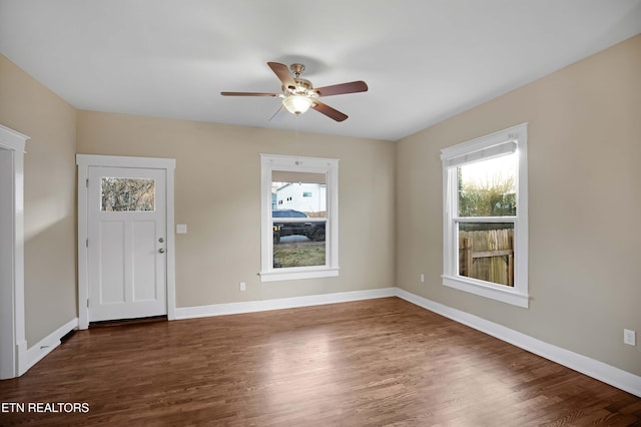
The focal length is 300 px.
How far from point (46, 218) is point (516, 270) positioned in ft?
15.8

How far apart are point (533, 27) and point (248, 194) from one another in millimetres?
3517

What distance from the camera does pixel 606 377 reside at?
2424 millimetres

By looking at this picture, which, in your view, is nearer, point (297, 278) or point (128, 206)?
point (128, 206)

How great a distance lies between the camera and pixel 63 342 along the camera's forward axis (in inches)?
128

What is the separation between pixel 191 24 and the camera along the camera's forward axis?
2.08 metres

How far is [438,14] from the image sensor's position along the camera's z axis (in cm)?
198

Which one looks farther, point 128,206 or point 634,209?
point 128,206

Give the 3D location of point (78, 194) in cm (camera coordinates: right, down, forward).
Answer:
(-291, -22, 366)

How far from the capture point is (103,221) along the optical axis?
377cm

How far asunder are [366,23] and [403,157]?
3.15m

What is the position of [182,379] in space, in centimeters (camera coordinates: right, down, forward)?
(-114, 137, 252)

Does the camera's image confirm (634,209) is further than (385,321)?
No

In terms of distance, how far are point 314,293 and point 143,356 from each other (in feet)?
7.85

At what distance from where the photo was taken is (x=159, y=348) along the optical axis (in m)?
3.12

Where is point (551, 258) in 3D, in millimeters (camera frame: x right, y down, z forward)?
(2149, 415, 2832)

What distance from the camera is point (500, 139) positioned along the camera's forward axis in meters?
3.28

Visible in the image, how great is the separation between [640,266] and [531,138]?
1.38 meters

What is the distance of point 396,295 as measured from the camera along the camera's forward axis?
5.13 meters

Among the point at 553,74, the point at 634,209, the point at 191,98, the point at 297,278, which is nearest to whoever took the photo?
the point at 634,209

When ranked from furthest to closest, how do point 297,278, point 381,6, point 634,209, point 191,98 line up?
point 297,278 → point 191,98 → point 634,209 → point 381,6

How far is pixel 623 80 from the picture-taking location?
2336 mm

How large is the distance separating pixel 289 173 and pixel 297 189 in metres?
0.28
